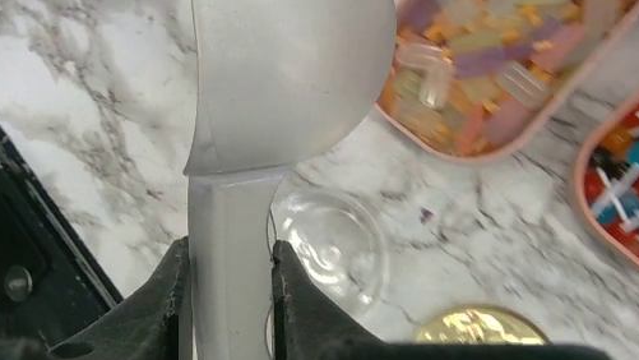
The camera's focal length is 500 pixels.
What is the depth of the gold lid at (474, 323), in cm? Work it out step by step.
Real size: about 6.0 cm
Endpoints: (424, 323), (533, 325)
Apparent size = sqrt((533 - 424)^2 + (325 - 323)^2) = 109 px
Distance from the camera = focal length * real size / apparent size = 500 * 6.0 / 109 = 27.5 cm
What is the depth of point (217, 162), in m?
0.130
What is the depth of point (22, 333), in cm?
42.6
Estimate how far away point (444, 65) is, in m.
0.284
